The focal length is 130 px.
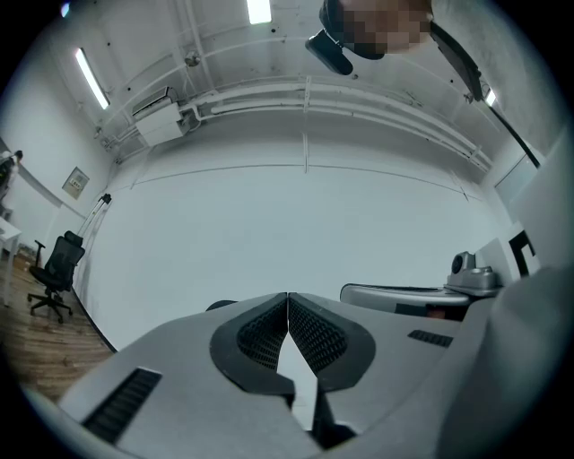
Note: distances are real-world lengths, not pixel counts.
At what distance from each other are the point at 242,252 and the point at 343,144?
1609mm

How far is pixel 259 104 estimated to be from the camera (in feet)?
3.906

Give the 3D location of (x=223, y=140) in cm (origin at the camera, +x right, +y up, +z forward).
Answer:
(-85.0, 118.6, 154.3)

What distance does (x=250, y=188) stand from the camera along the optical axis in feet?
3.874

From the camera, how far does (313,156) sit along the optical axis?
1321 mm

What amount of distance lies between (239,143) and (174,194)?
0.981m

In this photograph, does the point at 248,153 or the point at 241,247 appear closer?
the point at 241,247

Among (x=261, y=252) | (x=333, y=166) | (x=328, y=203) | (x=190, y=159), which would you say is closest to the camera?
(x=261, y=252)

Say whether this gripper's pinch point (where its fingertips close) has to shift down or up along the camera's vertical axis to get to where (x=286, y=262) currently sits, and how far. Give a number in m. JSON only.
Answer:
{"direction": "down", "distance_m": 0.183}

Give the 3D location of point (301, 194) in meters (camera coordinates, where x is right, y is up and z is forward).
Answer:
(0.128, 0.291, 1.134)

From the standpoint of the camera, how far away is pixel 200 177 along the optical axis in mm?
1293

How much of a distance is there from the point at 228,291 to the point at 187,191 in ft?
3.671

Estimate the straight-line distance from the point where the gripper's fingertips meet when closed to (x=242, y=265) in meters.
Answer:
0.888

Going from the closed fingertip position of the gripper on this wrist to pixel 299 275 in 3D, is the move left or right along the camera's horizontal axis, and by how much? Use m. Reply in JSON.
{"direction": "right", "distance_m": 0.074}

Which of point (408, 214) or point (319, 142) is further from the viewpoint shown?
point (319, 142)

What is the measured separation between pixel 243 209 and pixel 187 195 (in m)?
0.691

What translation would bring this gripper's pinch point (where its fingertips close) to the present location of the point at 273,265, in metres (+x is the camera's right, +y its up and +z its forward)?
(-0.096, -0.207, 0.795)

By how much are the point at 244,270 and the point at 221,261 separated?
0.198 m

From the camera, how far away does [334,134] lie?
1.495 metres

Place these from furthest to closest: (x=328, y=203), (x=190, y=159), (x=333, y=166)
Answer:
(x=190, y=159), (x=333, y=166), (x=328, y=203)

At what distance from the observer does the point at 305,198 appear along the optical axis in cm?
111.4

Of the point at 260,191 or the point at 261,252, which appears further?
the point at 260,191

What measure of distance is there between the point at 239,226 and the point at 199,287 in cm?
55.3

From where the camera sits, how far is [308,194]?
112.7 centimetres

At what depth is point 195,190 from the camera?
3.998 ft

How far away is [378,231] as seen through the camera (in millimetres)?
970

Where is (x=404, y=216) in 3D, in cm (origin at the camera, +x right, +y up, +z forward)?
(109.0, 10.6, 101.5)
